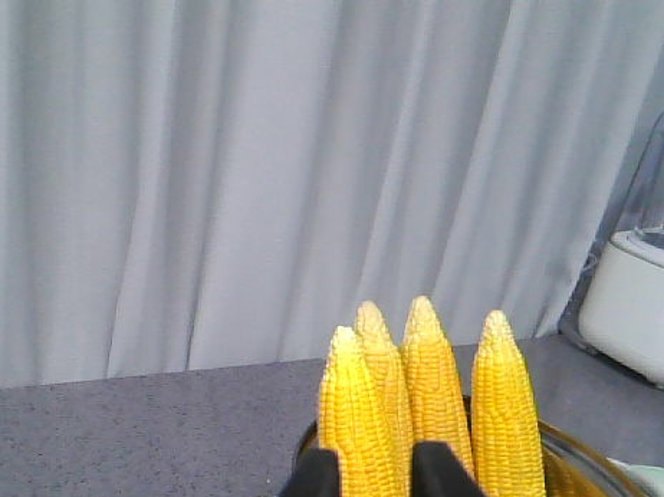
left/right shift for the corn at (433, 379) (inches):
1.9 to the right
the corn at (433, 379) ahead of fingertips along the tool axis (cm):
34.2
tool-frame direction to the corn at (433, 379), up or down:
down
